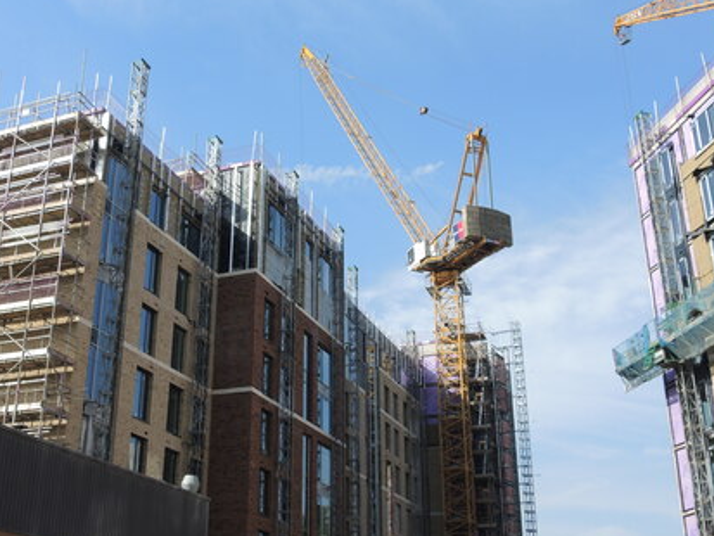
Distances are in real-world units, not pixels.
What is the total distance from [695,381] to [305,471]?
68.7 ft

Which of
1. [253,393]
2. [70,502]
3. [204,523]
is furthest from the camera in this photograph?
[253,393]

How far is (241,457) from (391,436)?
32.3 metres

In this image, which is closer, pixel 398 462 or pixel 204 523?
pixel 204 523

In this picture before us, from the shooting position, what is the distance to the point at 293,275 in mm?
56000

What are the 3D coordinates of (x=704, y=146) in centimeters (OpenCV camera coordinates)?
(1824, -642, 5236)

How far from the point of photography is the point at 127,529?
93.3ft

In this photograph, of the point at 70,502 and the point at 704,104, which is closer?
the point at 70,502

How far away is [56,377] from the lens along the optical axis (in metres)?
37.9

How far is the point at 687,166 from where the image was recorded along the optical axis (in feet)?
176

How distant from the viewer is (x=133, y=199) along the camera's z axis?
146 ft

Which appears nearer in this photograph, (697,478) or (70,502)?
(70,502)

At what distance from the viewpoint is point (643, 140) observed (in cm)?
5790

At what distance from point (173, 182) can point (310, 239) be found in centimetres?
1322

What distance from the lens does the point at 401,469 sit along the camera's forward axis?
261 ft

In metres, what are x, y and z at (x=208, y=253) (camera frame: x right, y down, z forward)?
(-7.88, -0.78, 50.81)

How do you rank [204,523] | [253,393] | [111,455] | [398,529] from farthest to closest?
[398,529]
[253,393]
[111,455]
[204,523]

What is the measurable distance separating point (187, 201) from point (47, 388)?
49.8 ft

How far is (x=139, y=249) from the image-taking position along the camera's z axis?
1731 inches

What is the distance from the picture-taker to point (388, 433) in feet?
254

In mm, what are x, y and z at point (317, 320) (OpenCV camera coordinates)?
(-2432, 3194, 58557)

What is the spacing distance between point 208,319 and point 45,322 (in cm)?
1259

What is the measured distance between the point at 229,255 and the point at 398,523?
33.1 m
